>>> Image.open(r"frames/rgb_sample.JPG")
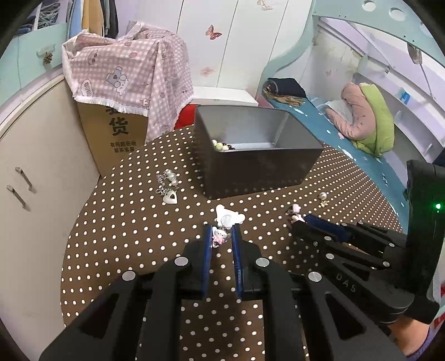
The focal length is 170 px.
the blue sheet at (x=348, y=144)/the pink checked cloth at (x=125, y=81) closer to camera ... The pink checked cloth
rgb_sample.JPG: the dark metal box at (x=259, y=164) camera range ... 17 centimetres
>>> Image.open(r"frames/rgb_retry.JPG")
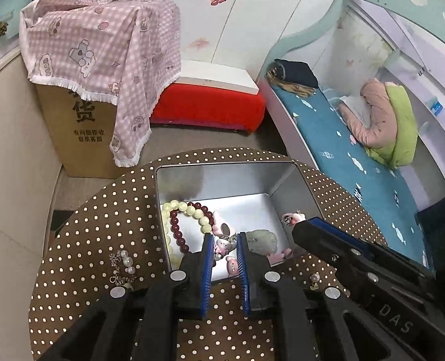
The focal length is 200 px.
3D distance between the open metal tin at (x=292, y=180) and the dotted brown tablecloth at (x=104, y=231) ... 21 centimetres
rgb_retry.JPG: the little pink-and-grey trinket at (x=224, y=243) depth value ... 13 centimetres
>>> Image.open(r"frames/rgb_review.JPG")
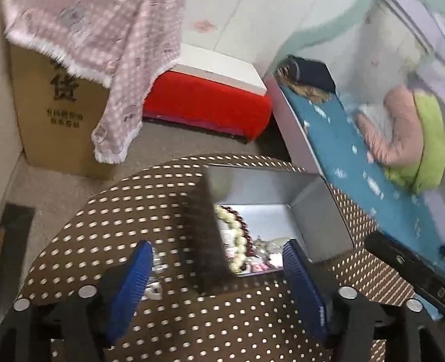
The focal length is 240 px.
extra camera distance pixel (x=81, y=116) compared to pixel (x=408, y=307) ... 67 centimetres
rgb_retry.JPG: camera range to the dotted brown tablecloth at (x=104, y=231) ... 17 centimetres
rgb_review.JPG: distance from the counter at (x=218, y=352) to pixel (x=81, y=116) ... 82 centimetres
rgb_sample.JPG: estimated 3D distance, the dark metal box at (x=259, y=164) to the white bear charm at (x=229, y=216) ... 6 centimetres
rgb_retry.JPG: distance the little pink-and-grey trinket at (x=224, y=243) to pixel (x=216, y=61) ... 144 centimetres
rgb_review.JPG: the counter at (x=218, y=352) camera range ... 17 centimetres
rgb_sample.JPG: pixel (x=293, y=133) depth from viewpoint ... 23 centimetres
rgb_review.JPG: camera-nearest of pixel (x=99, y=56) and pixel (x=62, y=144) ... Pixel (x=99, y=56)
